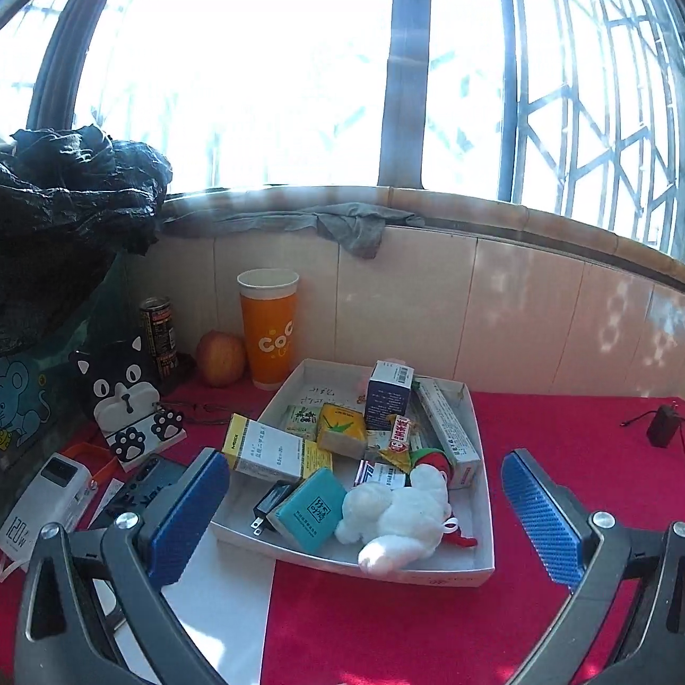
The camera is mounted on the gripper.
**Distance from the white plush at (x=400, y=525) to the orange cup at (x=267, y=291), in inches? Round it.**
12 inches

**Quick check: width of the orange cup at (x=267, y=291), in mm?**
69 millimeters

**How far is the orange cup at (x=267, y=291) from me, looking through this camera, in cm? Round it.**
39 centimeters

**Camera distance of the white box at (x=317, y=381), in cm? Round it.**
50 centimeters

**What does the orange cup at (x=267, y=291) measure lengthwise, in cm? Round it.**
18 centimeters

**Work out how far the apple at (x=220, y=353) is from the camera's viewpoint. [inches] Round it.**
17 inches

